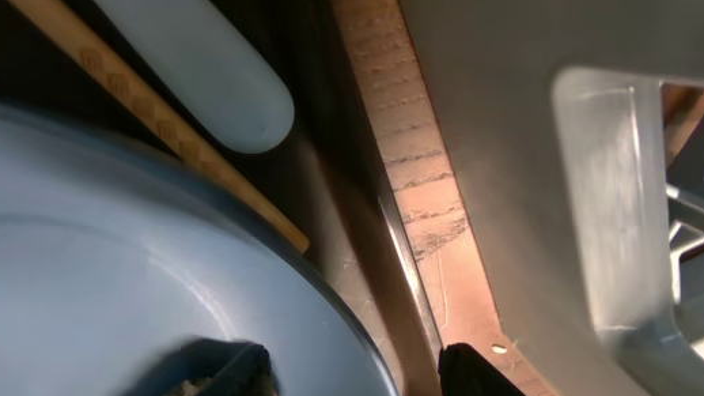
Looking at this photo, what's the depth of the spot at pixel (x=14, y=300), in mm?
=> Looks like 121 millimeters.
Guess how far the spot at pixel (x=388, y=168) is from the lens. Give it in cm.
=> It's about 12.9 centimeters away.
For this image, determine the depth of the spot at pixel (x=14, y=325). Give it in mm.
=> Estimated at 125 millimeters.
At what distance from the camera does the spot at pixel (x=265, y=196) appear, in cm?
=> About 12.4 centimeters from the camera.
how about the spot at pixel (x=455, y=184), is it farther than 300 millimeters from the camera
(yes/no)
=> No
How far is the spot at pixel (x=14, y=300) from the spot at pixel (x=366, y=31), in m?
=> Close to 0.120 meters.
